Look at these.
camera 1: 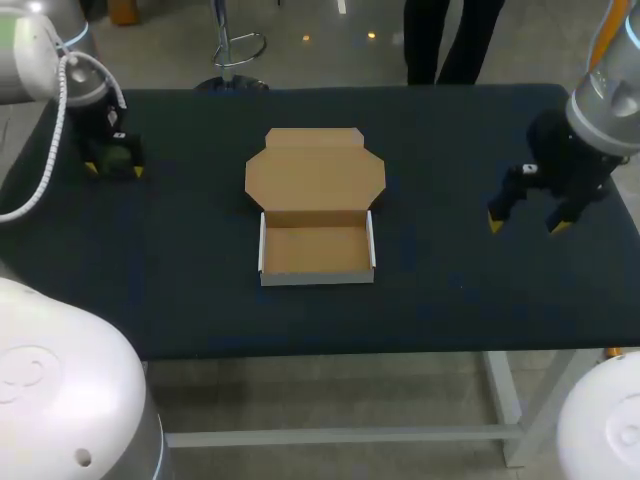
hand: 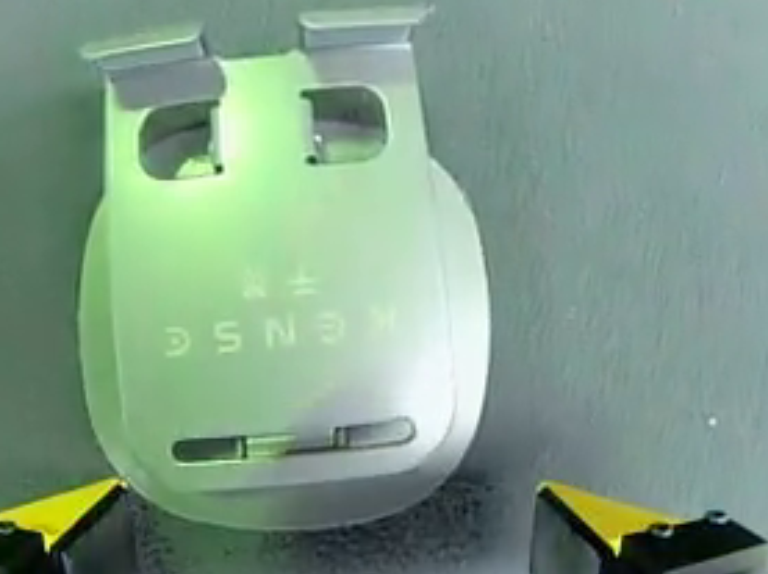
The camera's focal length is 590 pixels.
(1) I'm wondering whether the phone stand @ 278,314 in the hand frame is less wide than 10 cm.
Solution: yes
